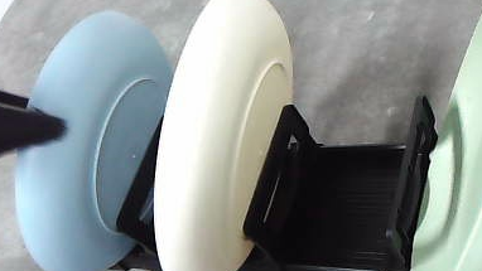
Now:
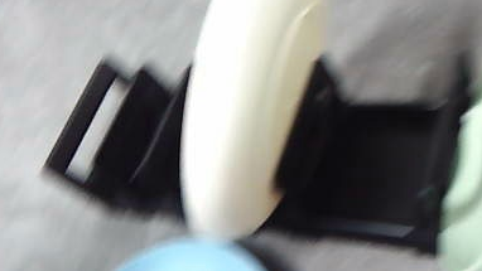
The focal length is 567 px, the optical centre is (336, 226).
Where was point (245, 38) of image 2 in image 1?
[205, 97]
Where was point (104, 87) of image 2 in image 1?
hidden
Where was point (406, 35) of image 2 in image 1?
[372, 80]
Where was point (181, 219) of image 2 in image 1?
[159, 269]
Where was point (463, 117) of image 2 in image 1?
[428, 157]
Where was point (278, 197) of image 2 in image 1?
[250, 244]
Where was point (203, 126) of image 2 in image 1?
[168, 182]
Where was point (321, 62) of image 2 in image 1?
[287, 111]
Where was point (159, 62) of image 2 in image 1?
hidden
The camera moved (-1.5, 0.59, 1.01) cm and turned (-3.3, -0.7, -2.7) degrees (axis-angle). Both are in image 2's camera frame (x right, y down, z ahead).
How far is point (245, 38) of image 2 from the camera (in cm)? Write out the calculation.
In image 1: (205, 97)
Lens distortion: small
Corrected for the turn = (205, 97) rotated by (3.3, 0.7, 2.7) degrees = (217, 57)
Parallax in x = 217 - 245 = -28 px
Pixels from centre = 217 - 336 = -119 px
Depth = (focal length * move right - pixels from centre * move ahead) / parallax = (567 * (-1.5) - (-119) * 1.01) / (-28) = (-850.5 - (-120.19)) / (-28) = -730.31 / (-28) = 26.1 cm
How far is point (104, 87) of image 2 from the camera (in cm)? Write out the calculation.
In image 1: hidden, so can't triangulate
Depth ~ 48.9 cm
